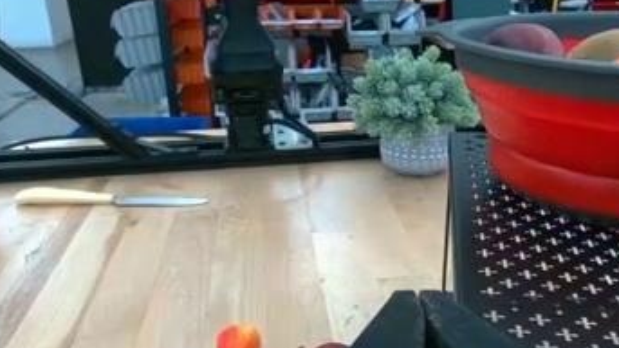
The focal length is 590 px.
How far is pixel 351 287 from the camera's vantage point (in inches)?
18.97

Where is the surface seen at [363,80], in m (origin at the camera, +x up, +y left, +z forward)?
(0.112, -0.067, 0.708)

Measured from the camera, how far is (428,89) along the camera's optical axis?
2.154 ft

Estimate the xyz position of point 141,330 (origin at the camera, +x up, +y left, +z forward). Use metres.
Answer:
(-0.118, 0.125, 0.441)

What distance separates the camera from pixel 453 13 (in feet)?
7.482

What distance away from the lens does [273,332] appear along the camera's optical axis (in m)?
0.428

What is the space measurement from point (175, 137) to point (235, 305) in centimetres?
45.9

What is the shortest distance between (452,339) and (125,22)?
2875 mm

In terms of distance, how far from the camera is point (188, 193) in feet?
2.275

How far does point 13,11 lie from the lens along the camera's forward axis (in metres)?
5.100

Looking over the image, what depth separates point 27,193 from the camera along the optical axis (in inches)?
27.43

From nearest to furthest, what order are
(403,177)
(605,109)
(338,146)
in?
(605,109), (403,177), (338,146)

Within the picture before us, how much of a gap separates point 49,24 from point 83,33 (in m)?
0.712

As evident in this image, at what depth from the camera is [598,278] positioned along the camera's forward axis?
22.1 centimetres

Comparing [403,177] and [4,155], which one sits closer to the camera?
[403,177]

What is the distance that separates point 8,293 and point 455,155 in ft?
1.268

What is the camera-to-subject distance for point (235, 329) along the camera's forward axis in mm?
394

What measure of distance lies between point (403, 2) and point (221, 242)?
1929mm

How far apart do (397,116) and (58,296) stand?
0.386 metres

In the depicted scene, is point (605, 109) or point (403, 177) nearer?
point (605, 109)

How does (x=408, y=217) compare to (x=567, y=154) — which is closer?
(x=567, y=154)

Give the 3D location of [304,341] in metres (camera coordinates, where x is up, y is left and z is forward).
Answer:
(-0.122, 0.003, 0.416)

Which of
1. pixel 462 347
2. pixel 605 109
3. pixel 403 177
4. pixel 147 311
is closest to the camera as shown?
pixel 462 347
